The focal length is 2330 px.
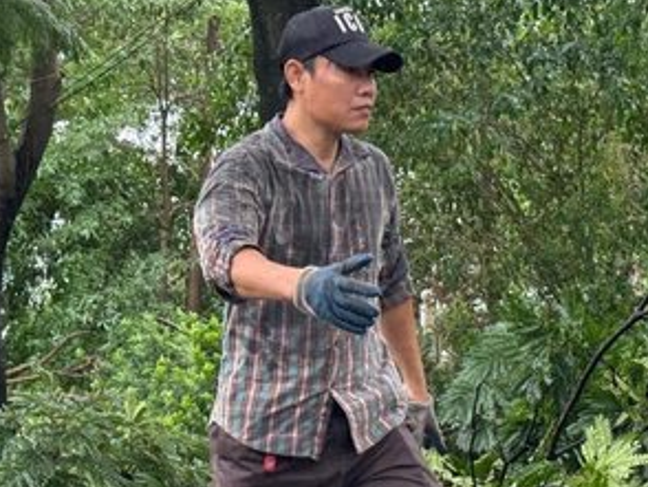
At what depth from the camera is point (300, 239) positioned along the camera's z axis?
231 inches

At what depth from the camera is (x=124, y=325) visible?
1104 inches

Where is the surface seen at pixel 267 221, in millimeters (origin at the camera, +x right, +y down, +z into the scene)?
(-141, -55, 5817)

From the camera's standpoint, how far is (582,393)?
7.59m

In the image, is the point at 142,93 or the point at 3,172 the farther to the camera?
the point at 142,93

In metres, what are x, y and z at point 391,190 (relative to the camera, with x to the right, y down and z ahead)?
(0.18, -0.14, 6.11)

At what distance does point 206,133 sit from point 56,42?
354 inches

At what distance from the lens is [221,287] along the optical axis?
18.4 feet

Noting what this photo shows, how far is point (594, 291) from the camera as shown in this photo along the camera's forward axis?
831 cm

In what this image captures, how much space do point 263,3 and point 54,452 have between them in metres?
5.90

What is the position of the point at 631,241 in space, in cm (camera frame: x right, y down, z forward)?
(285, -2, 2174)

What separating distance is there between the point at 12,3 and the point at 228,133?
37.6ft

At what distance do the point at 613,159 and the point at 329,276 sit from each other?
17.2 m

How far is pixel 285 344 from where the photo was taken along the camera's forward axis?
5.78 m

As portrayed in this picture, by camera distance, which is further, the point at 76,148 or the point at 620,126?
the point at 76,148

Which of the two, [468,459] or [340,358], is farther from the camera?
[468,459]

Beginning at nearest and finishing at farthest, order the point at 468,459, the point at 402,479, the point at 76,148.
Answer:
the point at 402,479 → the point at 468,459 → the point at 76,148

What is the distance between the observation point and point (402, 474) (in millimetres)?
5789

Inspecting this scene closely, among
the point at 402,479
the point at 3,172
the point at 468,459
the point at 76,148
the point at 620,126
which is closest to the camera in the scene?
the point at 402,479

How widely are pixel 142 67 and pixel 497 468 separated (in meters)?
28.9

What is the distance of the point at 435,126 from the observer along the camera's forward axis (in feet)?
64.8

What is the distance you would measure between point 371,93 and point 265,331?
2.14 feet

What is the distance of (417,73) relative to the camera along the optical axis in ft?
69.6
